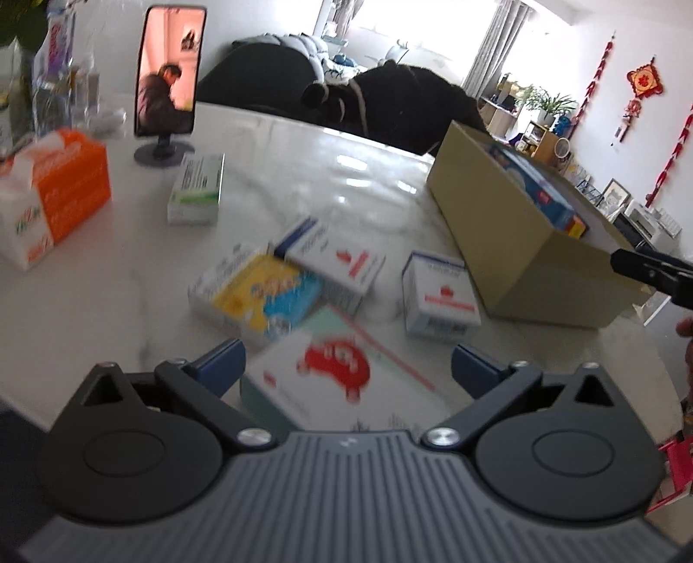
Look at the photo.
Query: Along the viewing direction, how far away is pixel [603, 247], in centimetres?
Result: about 36.9 centimetres
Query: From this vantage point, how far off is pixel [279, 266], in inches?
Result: about 9.6 inches
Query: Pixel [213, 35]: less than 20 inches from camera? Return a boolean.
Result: false
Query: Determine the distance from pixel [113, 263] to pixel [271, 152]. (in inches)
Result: about 11.3 inches
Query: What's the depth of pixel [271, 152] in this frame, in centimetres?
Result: about 43.8 centimetres
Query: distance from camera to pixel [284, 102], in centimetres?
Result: about 106.8 centimetres
